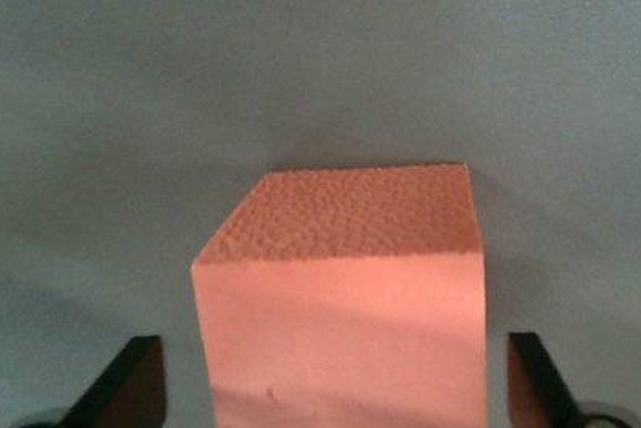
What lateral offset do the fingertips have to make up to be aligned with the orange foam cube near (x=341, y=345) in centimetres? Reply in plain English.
Probably 0.4 centimeters to the right.
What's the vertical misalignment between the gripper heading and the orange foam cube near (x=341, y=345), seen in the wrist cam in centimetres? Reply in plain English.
2.2 centimeters up in the tool frame.
